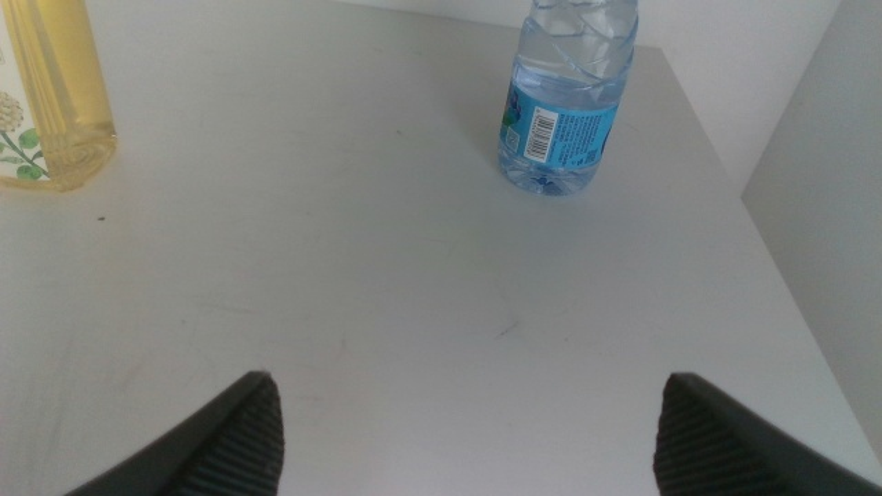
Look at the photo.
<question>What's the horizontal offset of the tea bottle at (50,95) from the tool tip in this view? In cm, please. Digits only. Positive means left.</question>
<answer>+20.3</answer>
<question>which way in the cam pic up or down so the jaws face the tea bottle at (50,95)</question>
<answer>up</answer>
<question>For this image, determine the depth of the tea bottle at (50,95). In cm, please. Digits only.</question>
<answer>31.4</answer>
